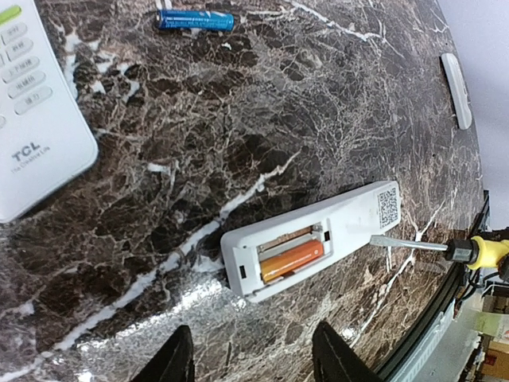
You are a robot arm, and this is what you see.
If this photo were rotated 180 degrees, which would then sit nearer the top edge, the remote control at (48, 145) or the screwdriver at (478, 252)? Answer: The screwdriver.
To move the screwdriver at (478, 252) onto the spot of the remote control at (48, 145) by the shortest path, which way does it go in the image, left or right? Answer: Left.
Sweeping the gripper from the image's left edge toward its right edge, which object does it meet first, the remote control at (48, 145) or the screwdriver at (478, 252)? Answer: The remote control.
